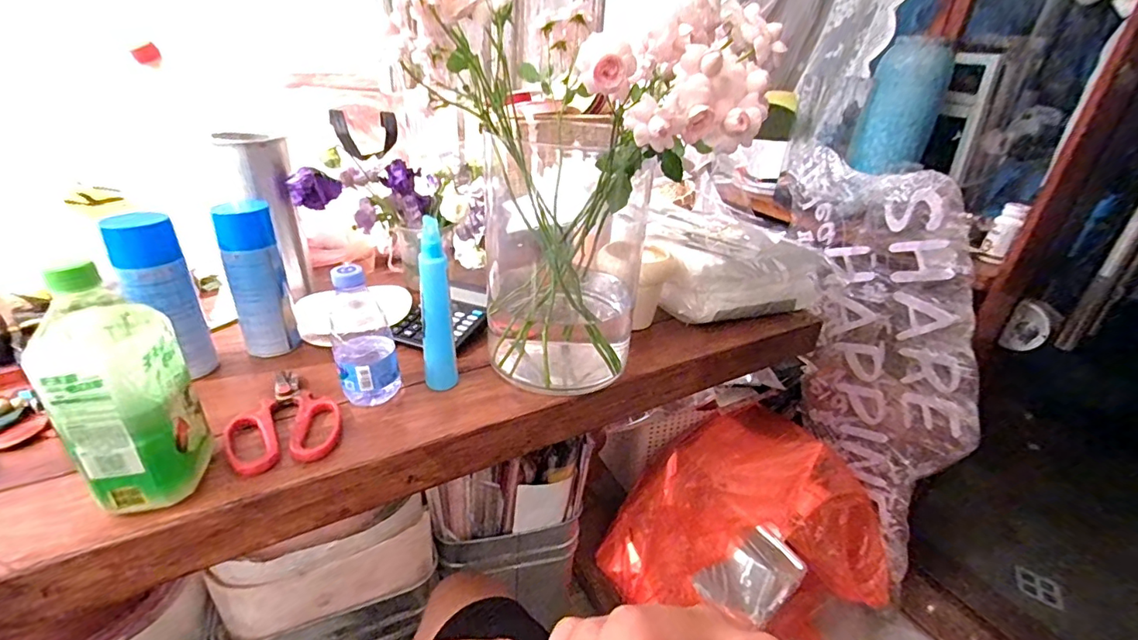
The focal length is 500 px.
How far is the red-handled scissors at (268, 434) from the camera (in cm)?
54.4
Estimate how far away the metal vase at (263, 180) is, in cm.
74.7
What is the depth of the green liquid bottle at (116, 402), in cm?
41.4
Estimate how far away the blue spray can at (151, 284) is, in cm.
56.7
